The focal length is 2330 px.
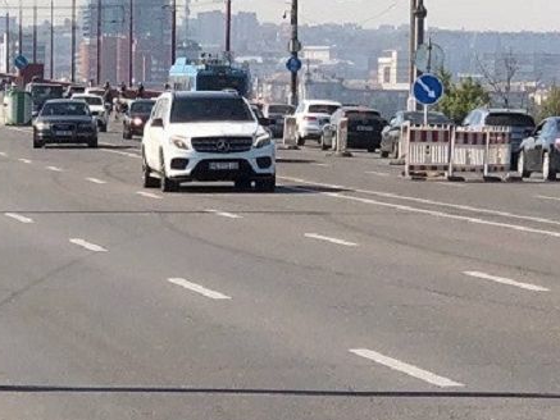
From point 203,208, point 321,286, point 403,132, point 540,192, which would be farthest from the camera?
point 403,132

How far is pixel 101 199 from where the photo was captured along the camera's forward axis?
3692 cm

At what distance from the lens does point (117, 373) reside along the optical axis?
14266mm

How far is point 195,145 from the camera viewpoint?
1549 inches

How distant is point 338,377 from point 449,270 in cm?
835

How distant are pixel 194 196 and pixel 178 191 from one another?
1745mm

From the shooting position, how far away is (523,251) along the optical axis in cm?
2500

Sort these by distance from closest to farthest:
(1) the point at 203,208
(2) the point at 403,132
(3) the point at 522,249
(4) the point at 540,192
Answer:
1. (3) the point at 522,249
2. (1) the point at 203,208
3. (4) the point at 540,192
4. (2) the point at 403,132

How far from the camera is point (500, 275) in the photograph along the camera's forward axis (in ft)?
70.7

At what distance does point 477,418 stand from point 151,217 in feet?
65.5

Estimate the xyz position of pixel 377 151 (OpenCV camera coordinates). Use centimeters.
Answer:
(301, -180, 7207)

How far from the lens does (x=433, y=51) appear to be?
182 feet

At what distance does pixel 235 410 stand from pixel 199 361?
90.6 inches

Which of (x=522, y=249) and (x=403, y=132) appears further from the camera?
(x=403, y=132)

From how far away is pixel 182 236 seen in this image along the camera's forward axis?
27.8 m

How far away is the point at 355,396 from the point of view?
1309cm

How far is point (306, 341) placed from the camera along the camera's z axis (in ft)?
52.6

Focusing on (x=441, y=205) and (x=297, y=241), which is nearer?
(x=297, y=241)

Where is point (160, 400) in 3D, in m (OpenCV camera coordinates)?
(-0.67, 1.06, 13.02)

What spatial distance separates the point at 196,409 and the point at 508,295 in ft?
23.8

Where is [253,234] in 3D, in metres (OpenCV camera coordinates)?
(-0.32, 0.30, 27.94)

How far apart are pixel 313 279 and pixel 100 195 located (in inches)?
678

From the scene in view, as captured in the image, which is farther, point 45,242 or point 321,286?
point 45,242
